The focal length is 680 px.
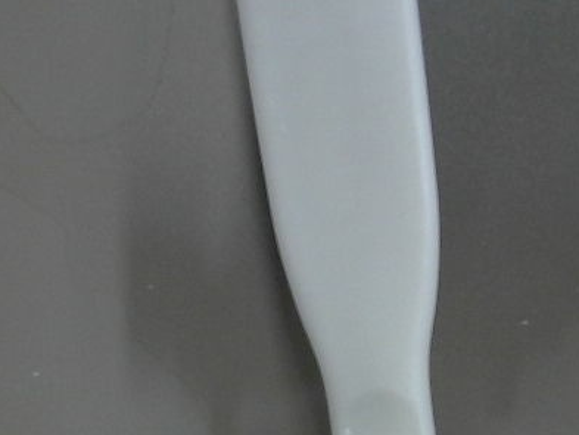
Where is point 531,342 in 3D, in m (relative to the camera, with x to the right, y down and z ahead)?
(0.073, 0.038, 0.202)

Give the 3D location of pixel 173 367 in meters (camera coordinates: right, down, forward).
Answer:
(-0.037, 0.047, 0.213)

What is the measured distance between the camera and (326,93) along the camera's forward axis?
6.74 inches

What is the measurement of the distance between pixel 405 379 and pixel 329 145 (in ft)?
0.201

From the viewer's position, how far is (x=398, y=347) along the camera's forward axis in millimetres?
164

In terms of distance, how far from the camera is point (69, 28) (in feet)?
0.694

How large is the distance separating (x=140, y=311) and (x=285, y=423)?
0.057 meters

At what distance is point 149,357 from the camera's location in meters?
0.213

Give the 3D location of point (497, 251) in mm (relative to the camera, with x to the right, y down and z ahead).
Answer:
(62, 10, 202)

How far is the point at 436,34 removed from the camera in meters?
0.201

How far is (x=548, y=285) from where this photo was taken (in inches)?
7.92

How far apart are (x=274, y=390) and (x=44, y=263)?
0.082 m

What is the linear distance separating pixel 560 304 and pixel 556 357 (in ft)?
0.053

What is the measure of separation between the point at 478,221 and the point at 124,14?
122 millimetres

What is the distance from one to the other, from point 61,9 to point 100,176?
5.1cm

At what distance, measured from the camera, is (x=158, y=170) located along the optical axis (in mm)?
211

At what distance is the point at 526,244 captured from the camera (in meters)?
0.201

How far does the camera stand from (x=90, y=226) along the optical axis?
0.700ft
